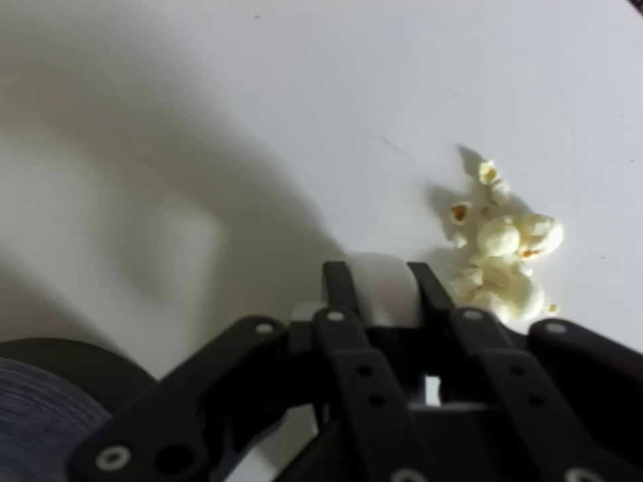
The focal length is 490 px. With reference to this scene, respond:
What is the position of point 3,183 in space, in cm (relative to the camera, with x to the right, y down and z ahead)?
(-14.0, -2.5, 20.7)

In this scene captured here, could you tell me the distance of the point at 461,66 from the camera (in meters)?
0.21

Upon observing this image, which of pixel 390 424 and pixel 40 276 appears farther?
pixel 40 276

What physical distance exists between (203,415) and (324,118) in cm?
14.7

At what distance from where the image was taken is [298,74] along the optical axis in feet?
0.69

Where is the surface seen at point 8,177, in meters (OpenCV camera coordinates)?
(-0.138, -0.028, 0.207)

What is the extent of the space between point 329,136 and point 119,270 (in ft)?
0.34

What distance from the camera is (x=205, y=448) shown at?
0.08 m

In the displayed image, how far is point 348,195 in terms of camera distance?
205mm

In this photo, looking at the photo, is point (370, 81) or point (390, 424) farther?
point (370, 81)

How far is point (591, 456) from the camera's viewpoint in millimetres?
76

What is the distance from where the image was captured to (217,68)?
0.21 m

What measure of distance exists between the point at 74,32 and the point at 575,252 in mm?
234

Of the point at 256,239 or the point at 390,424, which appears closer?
the point at 390,424

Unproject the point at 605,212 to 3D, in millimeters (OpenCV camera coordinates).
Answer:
(112, -11, 204)

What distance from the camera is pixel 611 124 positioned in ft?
0.68

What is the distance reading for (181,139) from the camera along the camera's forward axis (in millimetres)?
208

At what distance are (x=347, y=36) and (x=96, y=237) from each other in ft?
0.45

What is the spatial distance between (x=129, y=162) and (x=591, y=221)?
19.1 centimetres

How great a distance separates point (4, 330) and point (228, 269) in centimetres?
10.1

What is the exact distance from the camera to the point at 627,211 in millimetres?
204
